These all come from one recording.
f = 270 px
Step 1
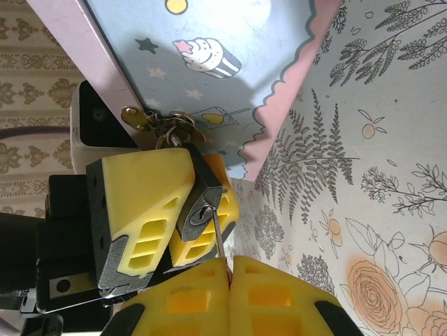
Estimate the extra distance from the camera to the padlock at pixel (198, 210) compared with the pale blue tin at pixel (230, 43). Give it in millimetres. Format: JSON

{"answer_mm": 28}

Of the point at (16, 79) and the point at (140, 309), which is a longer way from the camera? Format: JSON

{"answer": "point at (16, 79)"}

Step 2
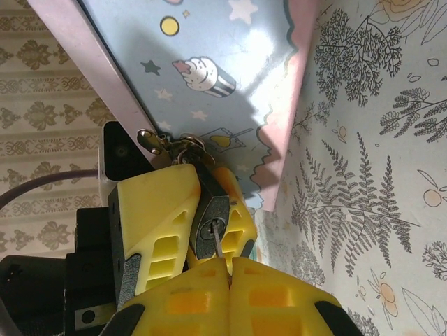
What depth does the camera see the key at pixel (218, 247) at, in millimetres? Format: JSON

{"answer_mm": 107}

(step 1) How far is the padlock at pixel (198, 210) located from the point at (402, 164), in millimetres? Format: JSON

{"answer_mm": 96}

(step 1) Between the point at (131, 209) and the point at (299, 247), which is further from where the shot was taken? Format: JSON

{"answer": "point at (299, 247)"}

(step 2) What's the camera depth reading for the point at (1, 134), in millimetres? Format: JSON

{"answer_mm": 622}

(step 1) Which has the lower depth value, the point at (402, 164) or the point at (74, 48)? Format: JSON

{"answer": "point at (74, 48)"}

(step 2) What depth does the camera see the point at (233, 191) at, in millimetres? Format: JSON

{"answer_mm": 107}

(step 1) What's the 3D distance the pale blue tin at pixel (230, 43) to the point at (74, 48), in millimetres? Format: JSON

{"answer_mm": 48}

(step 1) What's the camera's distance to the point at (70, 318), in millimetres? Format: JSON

{"answer_mm": 220}

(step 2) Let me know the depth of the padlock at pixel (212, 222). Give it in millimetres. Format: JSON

{"answer_mm": 103}

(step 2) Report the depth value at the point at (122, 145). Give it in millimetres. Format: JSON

{"answer_mm": 183}

